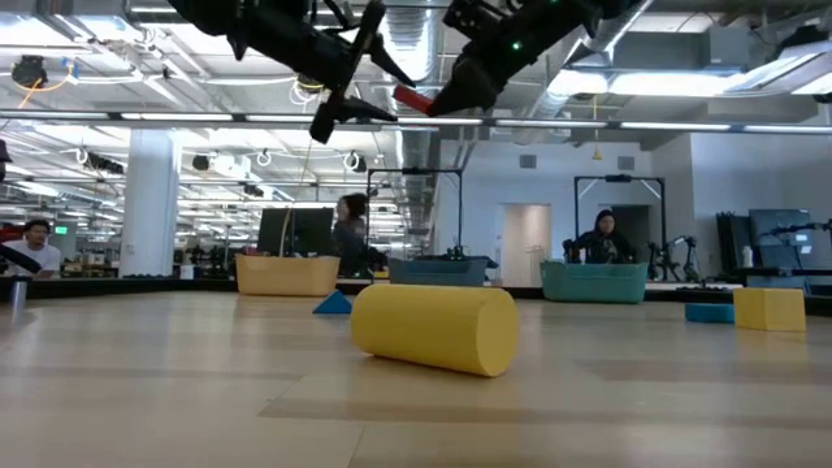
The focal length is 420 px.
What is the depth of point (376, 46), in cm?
50.6
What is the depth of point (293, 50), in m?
0.50
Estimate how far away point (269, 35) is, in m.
0.49
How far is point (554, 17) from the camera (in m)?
0.46
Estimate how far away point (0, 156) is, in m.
0.41
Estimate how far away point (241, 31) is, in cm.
47.9
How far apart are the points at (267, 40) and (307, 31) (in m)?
0.05
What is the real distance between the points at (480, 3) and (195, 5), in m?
0.31
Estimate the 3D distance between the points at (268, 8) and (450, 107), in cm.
23.8
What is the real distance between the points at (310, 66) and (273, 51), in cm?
4.4
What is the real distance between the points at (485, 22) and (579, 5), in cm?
9.8
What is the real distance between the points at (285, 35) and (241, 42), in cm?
4.9
